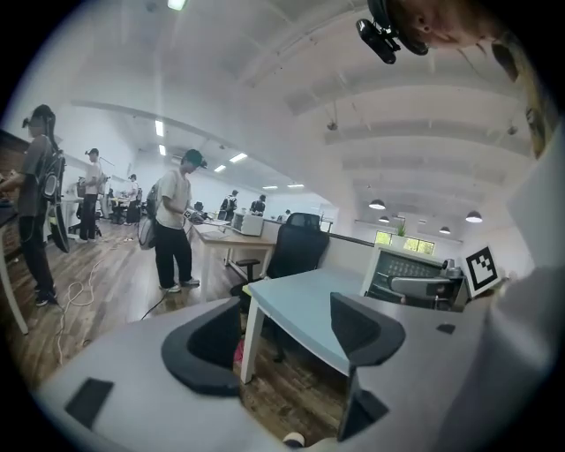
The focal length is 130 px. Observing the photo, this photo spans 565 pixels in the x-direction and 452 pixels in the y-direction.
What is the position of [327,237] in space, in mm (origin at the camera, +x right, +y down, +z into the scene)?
(366, 74, 1111)

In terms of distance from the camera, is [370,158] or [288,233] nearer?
[288,233]

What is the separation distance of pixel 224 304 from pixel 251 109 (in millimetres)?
2994

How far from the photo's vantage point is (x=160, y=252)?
3.516 ft

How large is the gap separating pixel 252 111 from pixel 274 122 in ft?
1.64

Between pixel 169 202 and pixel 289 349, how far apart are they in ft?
5.64

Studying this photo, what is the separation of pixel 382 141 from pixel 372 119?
72.8 cm

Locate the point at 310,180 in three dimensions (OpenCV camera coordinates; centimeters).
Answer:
(71.5, -134.1, 350.3)

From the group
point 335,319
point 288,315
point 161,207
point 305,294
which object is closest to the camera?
point 335,319

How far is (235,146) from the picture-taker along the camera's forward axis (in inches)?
80.27

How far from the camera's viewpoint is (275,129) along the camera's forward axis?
2.40 metres

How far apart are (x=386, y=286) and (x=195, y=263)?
99.16 inches

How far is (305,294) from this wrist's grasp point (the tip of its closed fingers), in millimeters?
466

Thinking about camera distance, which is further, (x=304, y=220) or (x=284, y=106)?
(x=284, y=106)

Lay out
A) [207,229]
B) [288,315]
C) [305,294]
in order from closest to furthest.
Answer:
[288,315] < [305,294] < [207,229]

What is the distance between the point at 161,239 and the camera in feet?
3.52

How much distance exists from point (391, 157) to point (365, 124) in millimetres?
1257

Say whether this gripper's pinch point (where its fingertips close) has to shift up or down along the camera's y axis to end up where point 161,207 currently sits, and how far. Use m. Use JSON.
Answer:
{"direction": "up", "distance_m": 0.275}

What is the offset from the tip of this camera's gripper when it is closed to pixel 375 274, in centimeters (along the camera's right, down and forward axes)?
(38.2, 13.8, 38.1)

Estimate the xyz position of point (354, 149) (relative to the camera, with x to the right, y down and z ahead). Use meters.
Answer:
(1.941, -2.210, 3.129)

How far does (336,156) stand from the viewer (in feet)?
12.32

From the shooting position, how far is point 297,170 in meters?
3.12

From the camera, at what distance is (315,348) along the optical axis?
10.78 inches

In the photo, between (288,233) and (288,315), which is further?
(288,233)

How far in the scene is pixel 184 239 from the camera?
1.32 meters

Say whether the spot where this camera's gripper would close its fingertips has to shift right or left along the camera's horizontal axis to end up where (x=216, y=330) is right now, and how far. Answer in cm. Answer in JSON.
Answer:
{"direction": "left", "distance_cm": 4.3}

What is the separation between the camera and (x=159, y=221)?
1.04m
